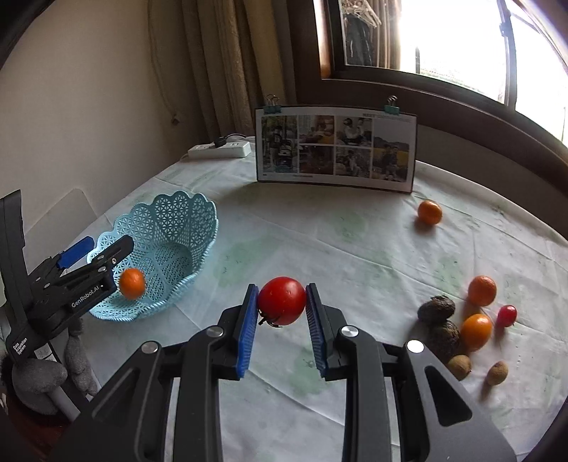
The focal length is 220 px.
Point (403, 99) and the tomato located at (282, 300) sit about 29 in from each other.
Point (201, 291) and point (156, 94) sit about 33 in from each other.
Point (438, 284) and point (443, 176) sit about 11 in from each other.
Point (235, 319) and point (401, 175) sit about 15 in from each other.
